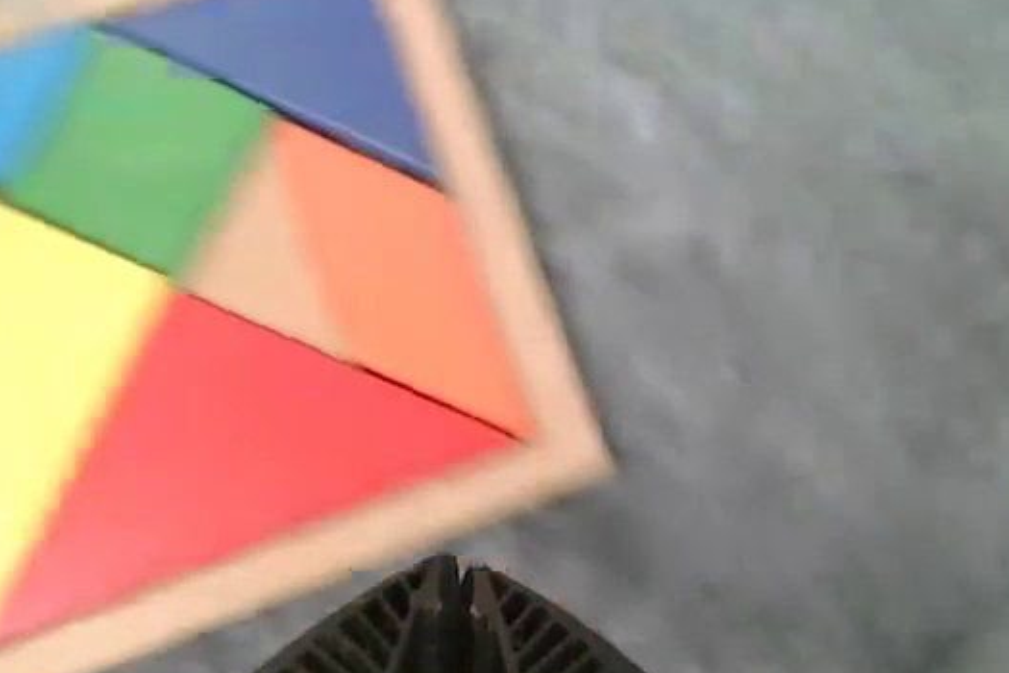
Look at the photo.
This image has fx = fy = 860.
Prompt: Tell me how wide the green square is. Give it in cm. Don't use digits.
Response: Three centimetres.

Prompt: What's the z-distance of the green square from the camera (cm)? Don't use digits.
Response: Fifteen centimetres.

